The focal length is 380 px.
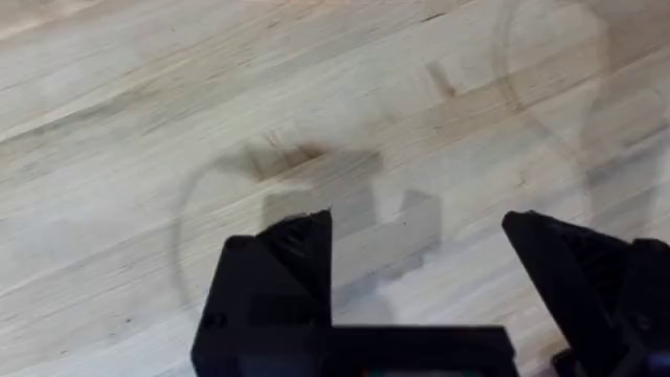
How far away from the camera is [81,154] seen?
385mm

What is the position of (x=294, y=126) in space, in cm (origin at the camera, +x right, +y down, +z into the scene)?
(-4.0, -7.1, 40.8)

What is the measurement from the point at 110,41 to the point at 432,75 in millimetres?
340

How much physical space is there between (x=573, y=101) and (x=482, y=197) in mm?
157

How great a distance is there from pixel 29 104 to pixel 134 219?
15.2 centimetres

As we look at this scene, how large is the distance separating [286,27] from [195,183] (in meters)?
0.19

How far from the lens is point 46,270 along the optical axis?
15.03 inches

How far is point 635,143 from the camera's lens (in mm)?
451

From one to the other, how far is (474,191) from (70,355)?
458 millimetres

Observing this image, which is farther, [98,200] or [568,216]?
[568,216]

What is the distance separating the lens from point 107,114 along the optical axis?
1.272 feet

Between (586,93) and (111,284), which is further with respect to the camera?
(586,93)

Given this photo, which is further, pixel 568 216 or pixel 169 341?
pixel 568 216

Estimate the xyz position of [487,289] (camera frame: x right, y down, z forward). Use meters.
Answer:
(0.176, 0.110, 0.431)

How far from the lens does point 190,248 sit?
0.40 metres

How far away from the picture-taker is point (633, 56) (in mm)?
450

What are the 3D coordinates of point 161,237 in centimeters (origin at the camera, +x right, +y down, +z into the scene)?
(-17.6, 4.6, 39.3)

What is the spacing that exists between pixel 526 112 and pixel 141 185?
0.43m

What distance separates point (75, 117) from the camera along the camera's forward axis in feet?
1.26

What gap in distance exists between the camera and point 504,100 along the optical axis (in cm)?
43.2

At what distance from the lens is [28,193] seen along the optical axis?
1.246ft
